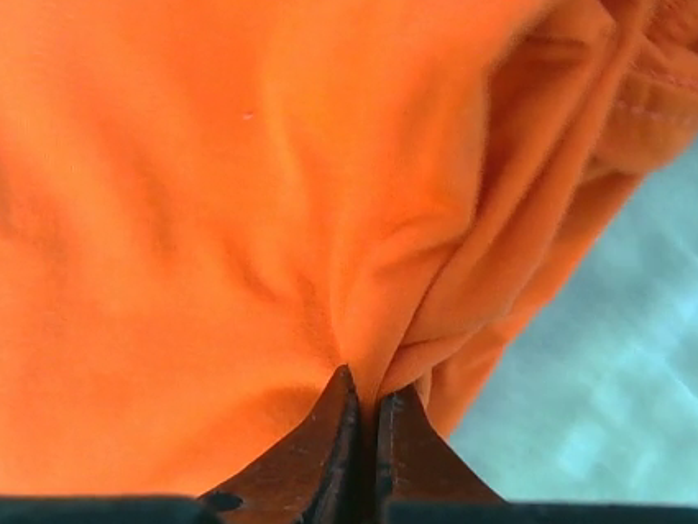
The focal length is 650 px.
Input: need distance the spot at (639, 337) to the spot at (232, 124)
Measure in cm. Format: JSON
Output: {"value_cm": 13.3}
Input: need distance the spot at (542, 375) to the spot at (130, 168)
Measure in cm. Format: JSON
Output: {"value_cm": 13.4}
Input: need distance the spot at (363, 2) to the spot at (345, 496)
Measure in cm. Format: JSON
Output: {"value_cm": 9.3}
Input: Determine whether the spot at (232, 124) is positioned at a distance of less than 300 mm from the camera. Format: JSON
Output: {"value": true}
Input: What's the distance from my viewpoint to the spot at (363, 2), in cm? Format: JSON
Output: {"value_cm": 12.7}
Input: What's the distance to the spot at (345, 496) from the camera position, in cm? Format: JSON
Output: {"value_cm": 7.7}
